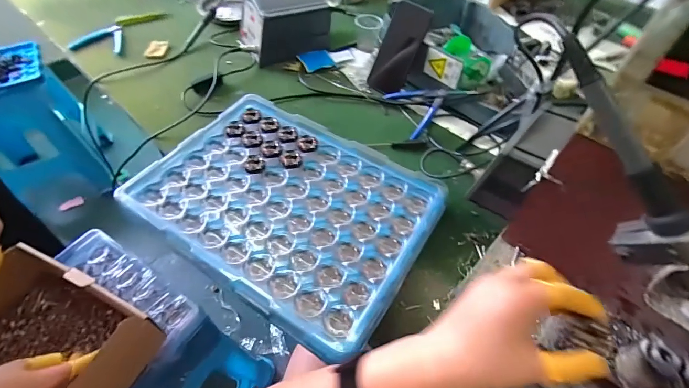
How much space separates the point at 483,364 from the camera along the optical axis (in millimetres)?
259

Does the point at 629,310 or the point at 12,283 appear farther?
the point at 12,283

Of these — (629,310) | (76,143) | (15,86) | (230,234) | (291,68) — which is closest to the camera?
(629,310)

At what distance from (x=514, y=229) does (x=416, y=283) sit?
0.133m

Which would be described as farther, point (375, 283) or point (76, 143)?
point (76, 143)

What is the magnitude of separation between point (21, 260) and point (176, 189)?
0.900 ft

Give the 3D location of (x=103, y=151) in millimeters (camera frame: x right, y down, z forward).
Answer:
(-1097, -192, 1584)

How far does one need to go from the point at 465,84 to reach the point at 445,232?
32.7 centimetres

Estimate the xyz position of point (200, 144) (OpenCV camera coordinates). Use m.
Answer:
(-0.224, -0.076, 0.541)

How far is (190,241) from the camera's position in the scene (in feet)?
1.382

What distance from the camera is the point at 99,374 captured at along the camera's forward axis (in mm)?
416

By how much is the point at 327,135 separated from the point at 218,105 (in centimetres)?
23.2

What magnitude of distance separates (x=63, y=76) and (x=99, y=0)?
718 millimetres

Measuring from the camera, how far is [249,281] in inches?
15.62

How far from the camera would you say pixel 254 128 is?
1.853 feet

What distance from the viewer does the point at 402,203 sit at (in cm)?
49.3

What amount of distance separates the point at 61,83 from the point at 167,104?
1096mm

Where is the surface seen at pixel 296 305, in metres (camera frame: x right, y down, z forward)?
(-0.054, 0.127, 0.395)

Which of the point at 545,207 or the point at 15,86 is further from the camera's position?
the point at 15,86

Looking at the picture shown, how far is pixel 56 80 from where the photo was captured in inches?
54.23

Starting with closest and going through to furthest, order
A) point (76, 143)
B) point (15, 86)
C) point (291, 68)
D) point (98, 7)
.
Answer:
point (291, 68) < point (98, 7) < point (15, 86) < point (76, 143)

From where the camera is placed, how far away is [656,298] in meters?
0.315

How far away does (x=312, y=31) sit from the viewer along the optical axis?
73.4 cm
